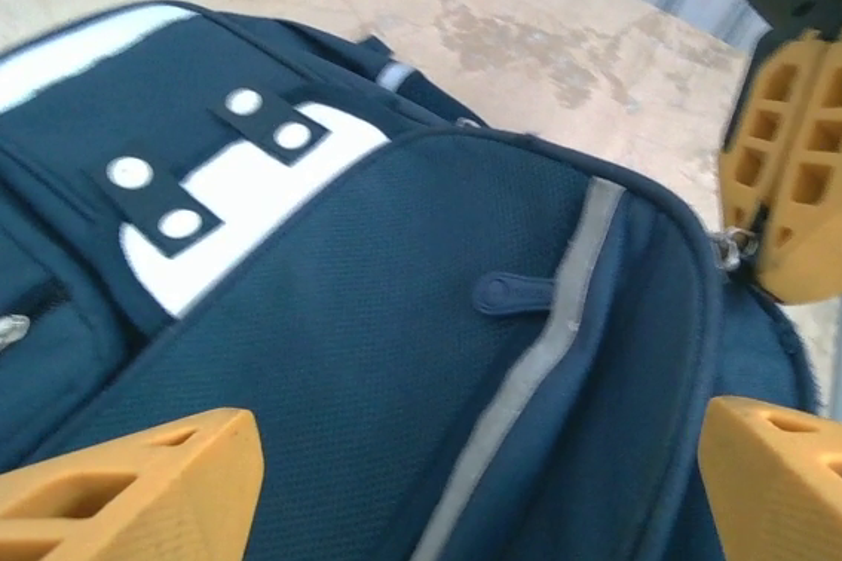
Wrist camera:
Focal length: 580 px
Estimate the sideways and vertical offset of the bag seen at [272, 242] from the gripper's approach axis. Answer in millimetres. To line the gripper up with the bag seen at [272, 242] in its own frame, it should move 77 millimetres left and 35 millimetres down.
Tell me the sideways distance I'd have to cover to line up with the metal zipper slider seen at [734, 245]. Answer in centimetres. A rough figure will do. The arm's lateral step to align the jaws with the metal zipper slider seen at [734, 245] is 7 centimetres right.
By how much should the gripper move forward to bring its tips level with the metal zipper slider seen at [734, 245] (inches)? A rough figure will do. The approach-axis offset between the TCP and the metal zipper slider seen at [734, 245] is 3 inches.
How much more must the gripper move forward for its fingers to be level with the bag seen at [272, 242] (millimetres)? Along the tool axis, the bag seen at [272, 242] sits beyond the tool tip by 125 millimetres.
